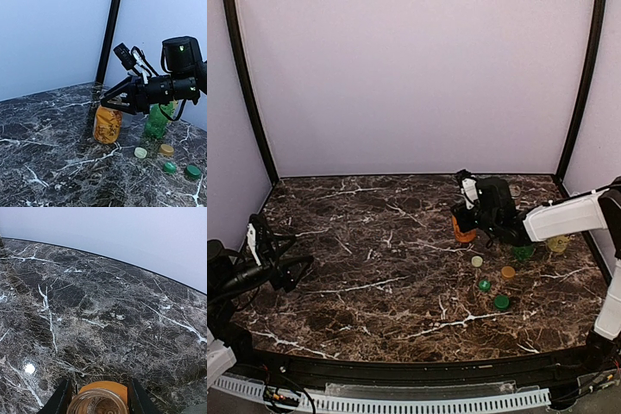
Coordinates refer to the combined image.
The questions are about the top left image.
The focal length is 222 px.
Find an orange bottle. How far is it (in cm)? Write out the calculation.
Location: (107, 125)
Endpoints: (93, 123), (120, 127)
Size in the image = √((120 - 93)² + (127 - 123)²) = 27 px
Real size ≈ 6.4 cm
Depth = focal length · real size / size in the image = 222 · 6.4 / 27 = 52.6 cm
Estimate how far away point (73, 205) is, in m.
0.356
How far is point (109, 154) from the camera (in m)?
0.509
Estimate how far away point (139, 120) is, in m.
0.704
